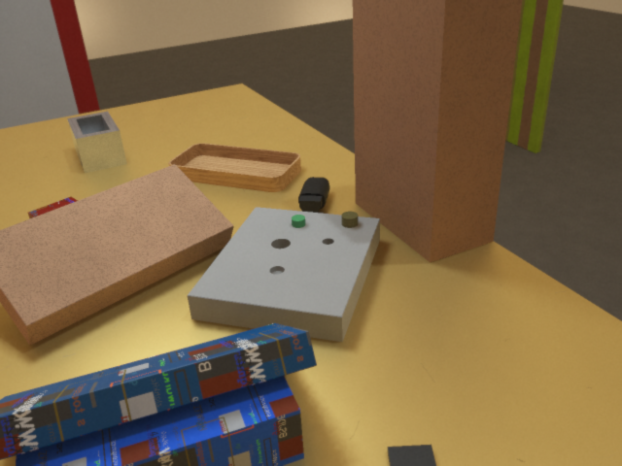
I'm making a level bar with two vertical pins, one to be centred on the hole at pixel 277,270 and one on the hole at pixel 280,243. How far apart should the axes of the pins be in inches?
1.5
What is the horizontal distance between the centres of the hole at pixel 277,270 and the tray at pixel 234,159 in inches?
9.2
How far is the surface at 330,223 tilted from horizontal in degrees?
0
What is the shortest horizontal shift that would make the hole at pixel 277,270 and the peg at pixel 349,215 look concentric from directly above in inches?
3.4
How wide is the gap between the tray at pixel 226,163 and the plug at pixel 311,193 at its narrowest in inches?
1.0
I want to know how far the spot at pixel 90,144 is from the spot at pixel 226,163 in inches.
5.9
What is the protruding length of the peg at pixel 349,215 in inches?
0.3
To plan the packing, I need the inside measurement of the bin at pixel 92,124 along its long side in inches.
2.4
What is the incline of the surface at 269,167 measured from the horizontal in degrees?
2
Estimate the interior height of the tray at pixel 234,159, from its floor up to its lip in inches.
0.6
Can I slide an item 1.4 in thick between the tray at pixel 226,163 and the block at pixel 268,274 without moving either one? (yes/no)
Yes.
